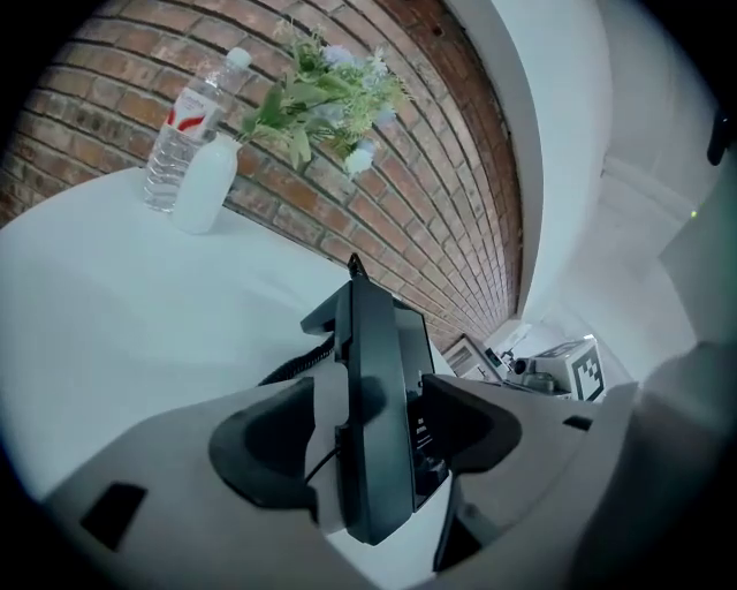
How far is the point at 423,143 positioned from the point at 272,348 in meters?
0.51

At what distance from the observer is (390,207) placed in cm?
42.5

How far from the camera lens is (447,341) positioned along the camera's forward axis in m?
1.43

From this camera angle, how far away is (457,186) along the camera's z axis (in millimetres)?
455

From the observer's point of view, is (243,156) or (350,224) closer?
(243,156)

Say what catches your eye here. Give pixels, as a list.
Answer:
- white vase (207,184)
- clear water bottle (184,127)

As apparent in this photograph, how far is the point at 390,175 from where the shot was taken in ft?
1.21

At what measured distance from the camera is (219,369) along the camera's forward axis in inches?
4.19

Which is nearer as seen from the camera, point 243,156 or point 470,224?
point 243,156

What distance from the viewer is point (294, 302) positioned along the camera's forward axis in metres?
0.24

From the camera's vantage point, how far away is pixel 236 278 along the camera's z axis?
0.18 meters

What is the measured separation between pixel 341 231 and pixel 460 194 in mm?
401

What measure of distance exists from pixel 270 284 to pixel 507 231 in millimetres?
1018

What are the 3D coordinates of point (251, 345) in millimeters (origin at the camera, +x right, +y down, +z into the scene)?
(-113, 49, 145)

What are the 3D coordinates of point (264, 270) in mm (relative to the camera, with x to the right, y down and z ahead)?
(-158, -36, 237)

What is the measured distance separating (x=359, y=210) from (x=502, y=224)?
710 millimetres

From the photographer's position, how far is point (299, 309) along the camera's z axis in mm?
236

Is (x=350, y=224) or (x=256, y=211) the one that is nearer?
(x=256, y=211)
